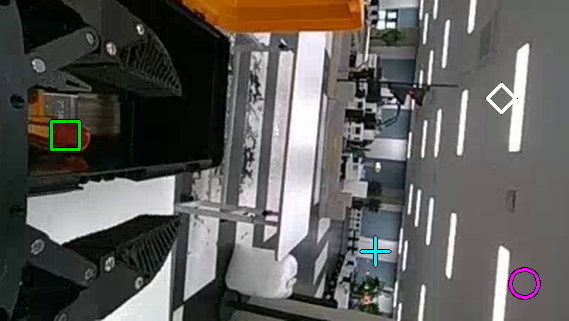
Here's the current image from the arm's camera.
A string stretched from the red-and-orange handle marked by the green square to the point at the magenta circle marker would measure 4.2 meters.
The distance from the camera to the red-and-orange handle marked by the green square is 0.3 meters.
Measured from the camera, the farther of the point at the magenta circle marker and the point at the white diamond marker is the point at the white diamond marker.
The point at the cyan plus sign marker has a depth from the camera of 12.3 meters.
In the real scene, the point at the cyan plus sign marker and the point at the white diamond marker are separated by 9.2 meters, point to point.
